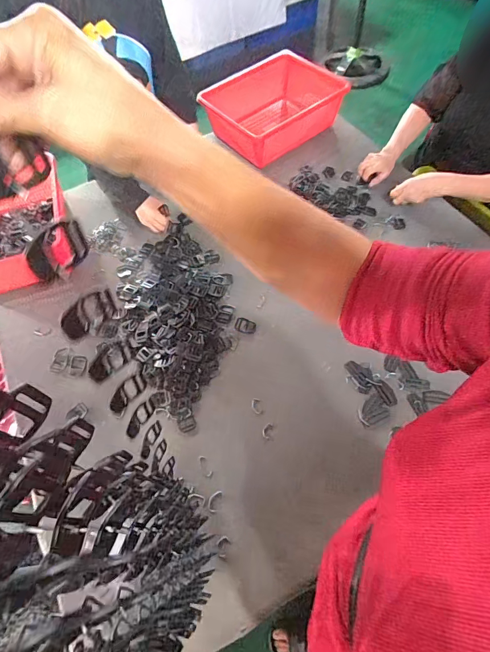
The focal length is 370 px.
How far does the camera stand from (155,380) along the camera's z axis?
0.83 metres

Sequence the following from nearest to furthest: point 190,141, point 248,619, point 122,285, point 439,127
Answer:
point 190,141, point 248,619, point 122,285, point 439,127

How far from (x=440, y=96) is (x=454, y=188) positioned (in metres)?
0.32

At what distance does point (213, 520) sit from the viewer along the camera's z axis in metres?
0.69

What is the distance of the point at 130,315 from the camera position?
927mm

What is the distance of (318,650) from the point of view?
1.295 feet

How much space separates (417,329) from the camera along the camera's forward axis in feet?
0.93

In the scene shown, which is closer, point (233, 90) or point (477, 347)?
point (477, 347)

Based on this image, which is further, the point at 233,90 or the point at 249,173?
the point at 233,90

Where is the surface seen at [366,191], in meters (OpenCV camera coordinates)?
(0.374, -0.416, 1.142)

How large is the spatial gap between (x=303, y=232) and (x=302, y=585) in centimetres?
62.8

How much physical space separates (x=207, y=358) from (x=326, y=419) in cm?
29.3

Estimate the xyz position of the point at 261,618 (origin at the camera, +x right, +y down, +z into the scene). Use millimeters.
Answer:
(28, 483, 610)

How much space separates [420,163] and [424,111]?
15.0 cm

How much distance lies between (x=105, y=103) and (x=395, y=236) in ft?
3.37

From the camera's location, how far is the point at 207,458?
0.75 meters

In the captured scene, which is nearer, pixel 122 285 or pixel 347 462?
pixel 347 462

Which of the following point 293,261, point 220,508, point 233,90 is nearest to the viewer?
point 293,261

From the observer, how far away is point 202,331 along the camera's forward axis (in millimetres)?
884

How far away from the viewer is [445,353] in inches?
10.99

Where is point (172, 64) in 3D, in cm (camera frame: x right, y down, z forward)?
(-20.8, -75.5, 106.6)

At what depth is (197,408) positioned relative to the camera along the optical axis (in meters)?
0.81

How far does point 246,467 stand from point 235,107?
1.39 m
